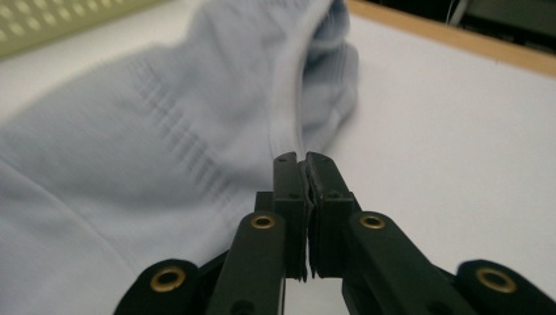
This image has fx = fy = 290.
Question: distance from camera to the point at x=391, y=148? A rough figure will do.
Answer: 21 cm from the camera.

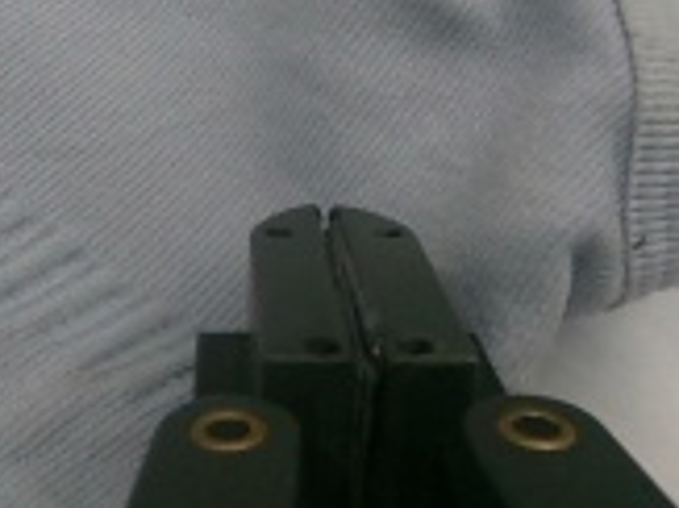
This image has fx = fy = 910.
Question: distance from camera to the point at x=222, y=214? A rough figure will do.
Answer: 13 cm from the camera.

